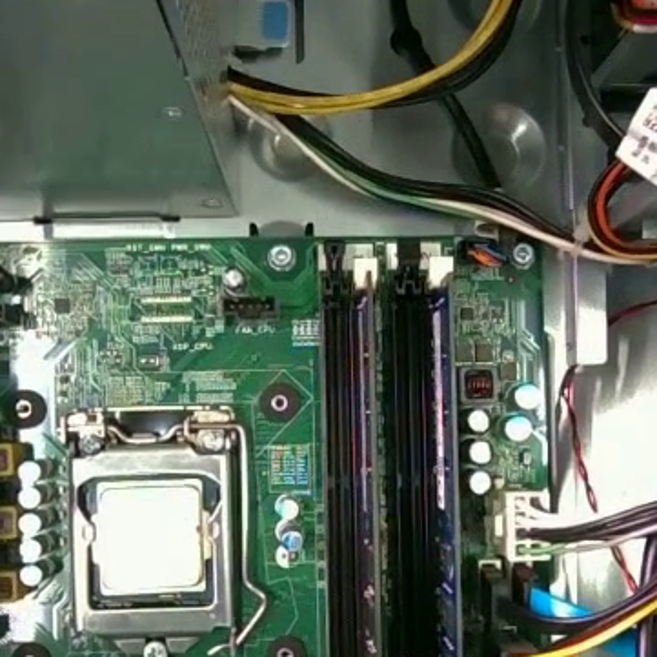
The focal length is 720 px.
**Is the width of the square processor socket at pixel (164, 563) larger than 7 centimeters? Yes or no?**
no

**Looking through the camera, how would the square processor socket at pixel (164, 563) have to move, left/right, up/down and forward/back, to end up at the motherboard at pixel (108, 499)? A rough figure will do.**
left: 2 centimeters, up: 2 centimeters and back: 0 centimeters

